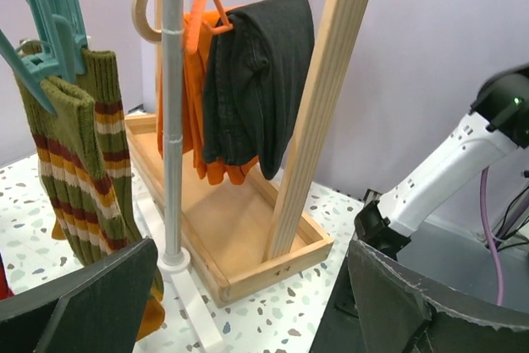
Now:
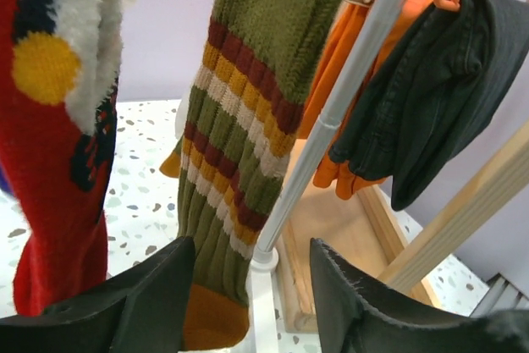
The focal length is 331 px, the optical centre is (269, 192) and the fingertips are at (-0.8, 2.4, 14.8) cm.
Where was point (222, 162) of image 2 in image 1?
[87, 216]
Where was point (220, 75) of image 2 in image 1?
[56, 164]
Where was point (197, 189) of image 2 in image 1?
[80, 238]
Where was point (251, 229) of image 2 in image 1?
[120, 250]
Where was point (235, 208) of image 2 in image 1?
[106, 241]
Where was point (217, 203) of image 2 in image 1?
[97, 241]
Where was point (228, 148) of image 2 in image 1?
[85, 206]
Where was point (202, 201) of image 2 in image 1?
[88, 244]
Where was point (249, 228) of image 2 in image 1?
[118, 250]
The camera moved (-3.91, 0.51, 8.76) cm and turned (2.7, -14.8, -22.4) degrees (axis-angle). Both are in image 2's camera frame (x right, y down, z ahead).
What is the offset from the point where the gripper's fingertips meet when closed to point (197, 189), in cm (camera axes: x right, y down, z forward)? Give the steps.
Same point in image 1: (80, 238)
Lens distortion: small, but the point shifts too little to triangulate reliably
Estimated depth: about 15.6 cm
Right of the camera = (x - centre x) * depth / focal length = (197 - 269) * 15.6 / 331 = -3.4 cm
Down from the camera = (y - centre y) * depth / focal length = (189 - 192) * 15.6 / 331 = -0.1 cm
From the fingertips = (right, down, depth) - fingertips = (-3.4, -0.1, 15.6) - (-0.8, 2.4, 14.8) = (-2.6, -2.5, 0.8) cm
Between the fingers? no
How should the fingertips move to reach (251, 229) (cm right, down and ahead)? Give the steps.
Same point in image 1: (120, 250)
Lens distortion: small
Without the rotation = (120, 250) rotated by (-2.7, 14.8, 22.4) degrees = (199, 220)
Disparity in x = 199 - 251 = -52 px
Pixels from centre = 199 - 269 = -70 px
Depth = (focal length * move right - pixels from centre * move ahead) / disparity = (331 * (-3.91) - (-70) * 8.76) / (-52) = (-1294.21 - (-613.2)) / (-52) = -681.01 / (-52) = 13.1 cm
Right of the camera = (x - centre x) * depth / focal length = (251 - 269) * 13.1 / 331 = -0.7 cm
Down from the camera = (y - centre y) * depth / focal length = (229 - 192) * 13.1 / 331 = 1.5 cm
From the fingertips = (right, down, depth) - fingertips = (-0.7, 1.5, 13.1) - (-0.8, 2.4, 14.8) = (0.1, -0.9, -1.7) cm
Between the fingers? no
